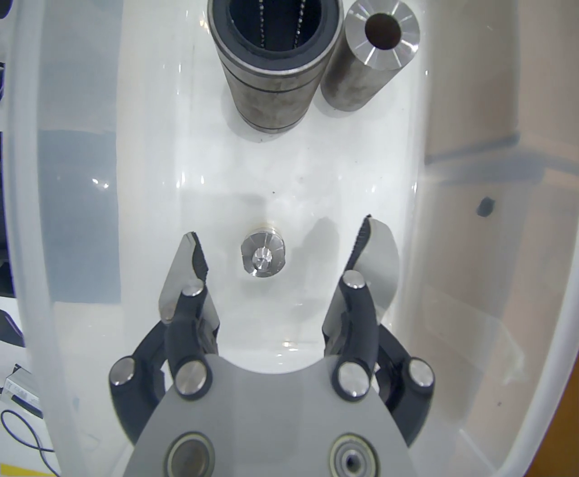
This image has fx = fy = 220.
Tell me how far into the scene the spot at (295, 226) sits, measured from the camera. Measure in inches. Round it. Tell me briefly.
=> About 6 inches from the camera.
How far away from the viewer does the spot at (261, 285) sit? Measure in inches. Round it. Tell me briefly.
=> 6 inches.
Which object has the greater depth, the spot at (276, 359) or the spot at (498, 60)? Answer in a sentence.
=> The spot at (276, 359) is further away.
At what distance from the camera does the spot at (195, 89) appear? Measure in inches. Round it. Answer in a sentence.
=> It's 6 inches away.
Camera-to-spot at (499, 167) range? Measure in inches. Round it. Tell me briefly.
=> About 4 inches from the camera.
